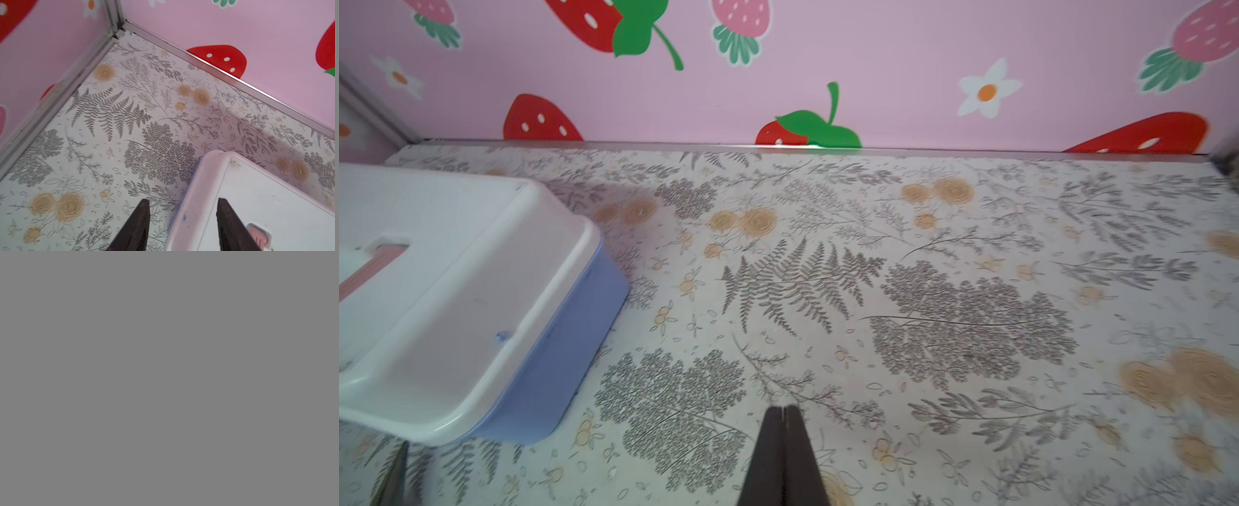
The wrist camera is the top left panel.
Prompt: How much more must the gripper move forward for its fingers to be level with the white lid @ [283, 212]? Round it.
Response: 0.05 meters

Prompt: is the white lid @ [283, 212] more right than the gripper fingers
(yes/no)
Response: Yes

